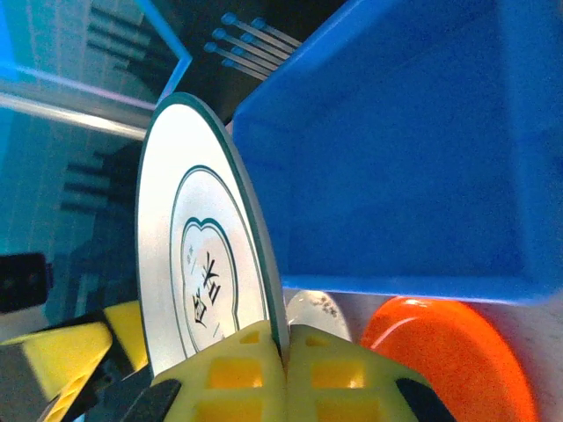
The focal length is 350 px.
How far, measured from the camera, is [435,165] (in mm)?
300

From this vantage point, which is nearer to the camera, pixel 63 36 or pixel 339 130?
pixel 339 130

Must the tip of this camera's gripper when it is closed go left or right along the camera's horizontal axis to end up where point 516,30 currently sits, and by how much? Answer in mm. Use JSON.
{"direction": "right", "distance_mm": 113}

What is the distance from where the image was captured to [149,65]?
0.607 metres

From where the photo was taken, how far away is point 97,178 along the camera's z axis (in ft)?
2.463

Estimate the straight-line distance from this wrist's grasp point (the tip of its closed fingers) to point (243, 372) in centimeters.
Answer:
2.4

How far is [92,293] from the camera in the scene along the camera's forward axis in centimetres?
71.5

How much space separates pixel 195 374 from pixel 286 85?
38.2cm

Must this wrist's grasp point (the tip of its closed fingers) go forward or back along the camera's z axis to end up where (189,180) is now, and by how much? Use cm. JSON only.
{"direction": "forward", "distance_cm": 6.8}

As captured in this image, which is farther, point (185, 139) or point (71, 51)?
point (71, 51)

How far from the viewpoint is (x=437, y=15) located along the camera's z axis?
0.284 metres

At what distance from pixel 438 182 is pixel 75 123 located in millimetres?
750

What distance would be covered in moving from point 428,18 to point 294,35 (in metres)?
0.268

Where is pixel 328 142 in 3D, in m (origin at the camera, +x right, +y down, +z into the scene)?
(0.058, -0.091, 0.439)

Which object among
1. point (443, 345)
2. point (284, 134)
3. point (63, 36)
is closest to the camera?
point (443, 345)

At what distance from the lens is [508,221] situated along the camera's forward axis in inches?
9.57

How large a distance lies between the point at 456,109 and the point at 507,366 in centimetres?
20.0

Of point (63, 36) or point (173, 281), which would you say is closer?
point (173, 281)

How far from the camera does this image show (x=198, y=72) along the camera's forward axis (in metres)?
0.617

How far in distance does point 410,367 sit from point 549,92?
0.772 feet

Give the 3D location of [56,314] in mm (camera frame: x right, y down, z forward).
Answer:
(-447, 198, 674)

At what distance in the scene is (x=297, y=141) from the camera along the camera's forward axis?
0.502m

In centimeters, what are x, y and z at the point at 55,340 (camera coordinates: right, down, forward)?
(-12.6, 7.0, 18.9)

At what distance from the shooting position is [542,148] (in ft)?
0.501

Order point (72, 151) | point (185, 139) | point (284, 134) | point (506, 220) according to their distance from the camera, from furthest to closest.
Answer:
point (72, 151)
point (284, 134)
point (506, 220)
point (185, 139)

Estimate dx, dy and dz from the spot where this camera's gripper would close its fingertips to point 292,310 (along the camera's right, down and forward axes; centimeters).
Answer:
(1.1, 8.8, 34.5)
